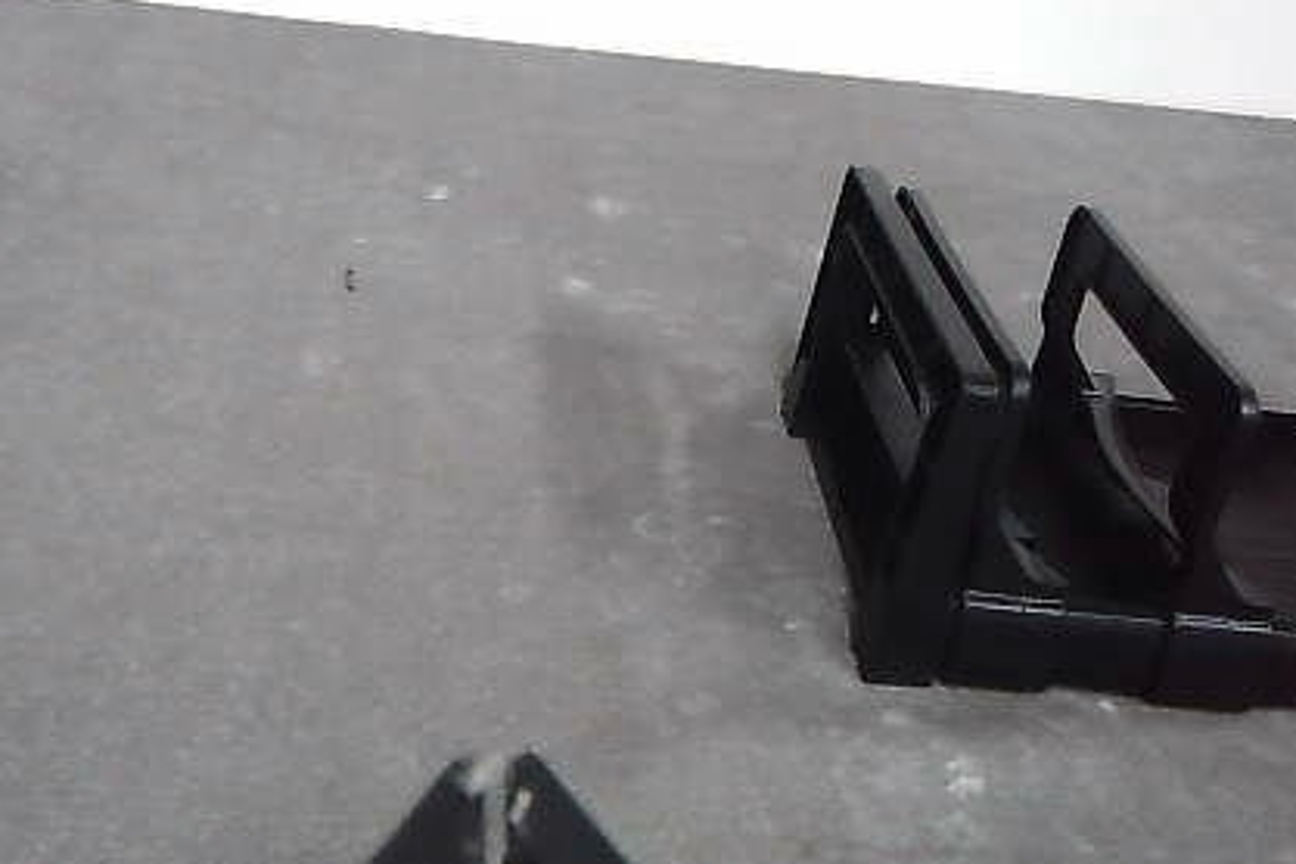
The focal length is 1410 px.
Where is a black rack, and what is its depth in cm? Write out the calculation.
Position in the image: (1201, 548)
Opposite edges: (1114, 690), (1146, 272)
Size in pixels = √((1146 − 1114)² + (690 − 272)²) = 419 px
Real size ≈ 9.9 cm
Depth = focal length × real size / size in pixels = 1410 × 9.9 / 419 = 33.3 cm
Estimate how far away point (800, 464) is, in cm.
39.9
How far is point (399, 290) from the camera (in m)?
0.465
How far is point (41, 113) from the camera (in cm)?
56.0
